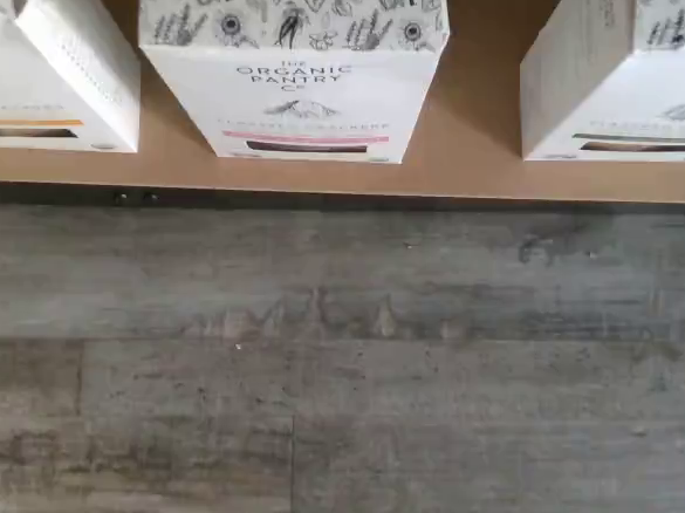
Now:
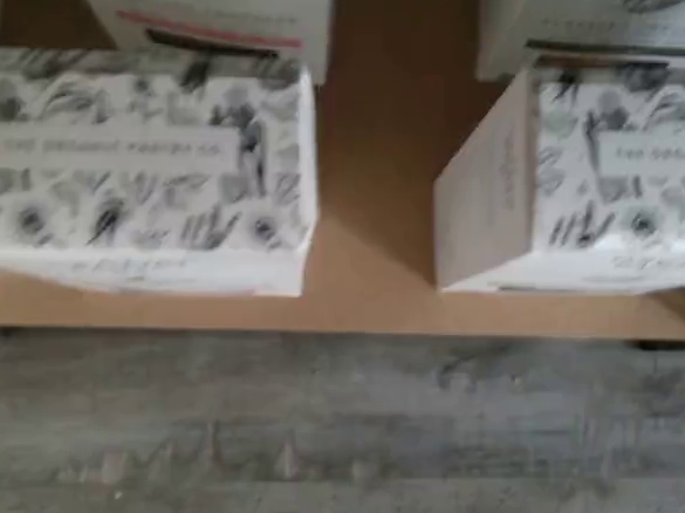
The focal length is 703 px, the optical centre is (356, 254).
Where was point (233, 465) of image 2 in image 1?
[337, 324]
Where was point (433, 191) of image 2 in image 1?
[520, 71]
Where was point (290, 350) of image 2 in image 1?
[385, 227]
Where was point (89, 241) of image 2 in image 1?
[275, 42]
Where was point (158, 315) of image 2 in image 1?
[279, 179]
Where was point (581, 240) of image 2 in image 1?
[674, 40]
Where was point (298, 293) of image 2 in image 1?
[400, 162]
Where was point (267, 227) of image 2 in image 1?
[415, 31]
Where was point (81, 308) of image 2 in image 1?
[214, 173]
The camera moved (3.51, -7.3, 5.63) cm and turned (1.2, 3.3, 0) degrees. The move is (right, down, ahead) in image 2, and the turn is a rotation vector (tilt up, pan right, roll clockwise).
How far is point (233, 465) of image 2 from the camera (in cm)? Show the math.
In image 1: (337, 324)
Lens distortion: small
With the camera's turn undone = (337, 324) rotated by (-1.2, -3.3, 0) degrees = (296, 339)
Parallax in y = 339 - 465 = -126 px
Pixels from centre = 339 - 254 = 85 px
Depth = (focal length * move down - pixels from centre * move ahead) / parallax = (703 * (-7.3) - 85 * 5.63) / (-126) = (-5131.9 - 478.55) / (-126) = -5610.45 / (-126) = 44.5 cm
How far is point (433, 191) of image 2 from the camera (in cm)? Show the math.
In image 1: (520, 71)
Lens distortion: small
With the camera's turn undone = (520, 71) rotated by (-1.2, -3.3, 0) degrees = (477, 89)
Parallax in y = 89 - 191 = -102 px
Pixels from centre = 89 - 254 = -165 px
Depth = (focal length * move down - pixels from centre * move ahead) / parallax = (703 * (-7.3) - (-165) * 5.63) / (-102) = (-5131.9 - (-928.95)) / (-102) = -4202.95 / (-102) = 41.2 cm
